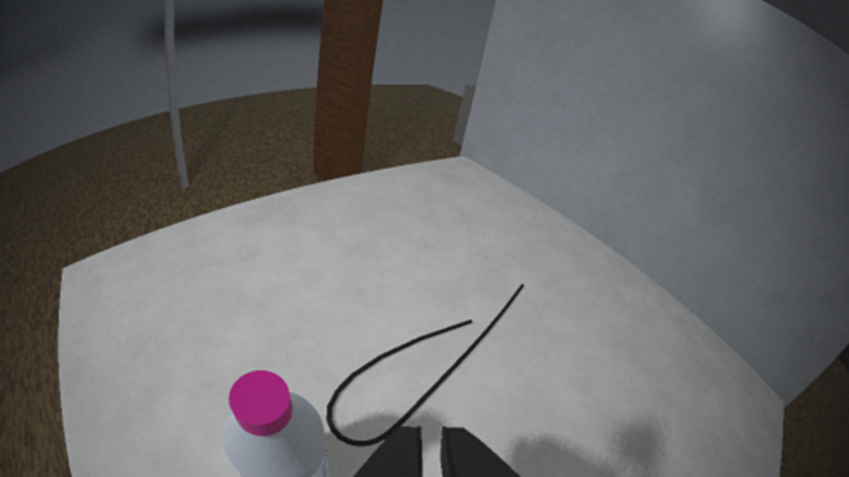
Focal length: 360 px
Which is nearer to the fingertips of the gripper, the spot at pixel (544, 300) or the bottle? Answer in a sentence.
The bottle — that one's closer.
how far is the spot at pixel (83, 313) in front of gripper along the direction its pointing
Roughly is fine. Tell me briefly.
Roughly 16 centimetres.
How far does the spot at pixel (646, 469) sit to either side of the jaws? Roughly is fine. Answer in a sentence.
It's 24 centimetres to the right.
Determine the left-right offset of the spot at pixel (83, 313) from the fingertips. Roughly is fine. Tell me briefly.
For the spot at pixel (83, 313): 41 centimetres to the left.
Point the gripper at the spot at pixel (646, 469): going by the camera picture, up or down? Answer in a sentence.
The answer is down.
